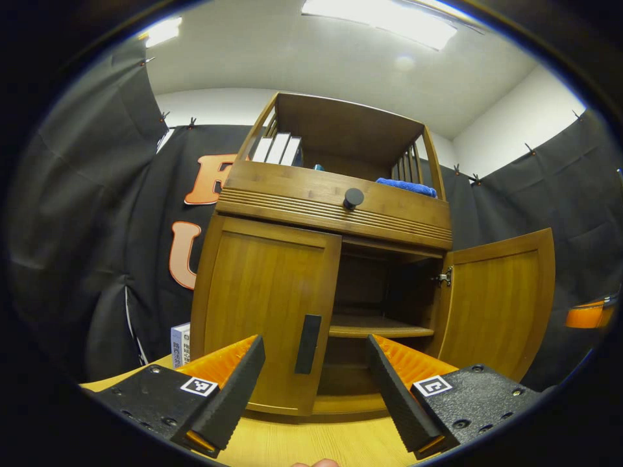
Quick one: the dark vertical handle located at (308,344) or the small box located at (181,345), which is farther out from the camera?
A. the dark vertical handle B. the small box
B. the small box
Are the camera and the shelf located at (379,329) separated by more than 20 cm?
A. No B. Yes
B. Yes
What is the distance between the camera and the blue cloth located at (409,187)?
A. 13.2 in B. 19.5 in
B. 19.5 in
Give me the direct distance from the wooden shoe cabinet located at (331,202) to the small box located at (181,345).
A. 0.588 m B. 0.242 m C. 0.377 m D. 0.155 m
A. 0.588 m
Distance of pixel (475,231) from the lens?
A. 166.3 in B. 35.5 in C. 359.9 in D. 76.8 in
B. 35.5 in
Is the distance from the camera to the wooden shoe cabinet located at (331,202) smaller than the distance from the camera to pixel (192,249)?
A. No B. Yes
B. Yes
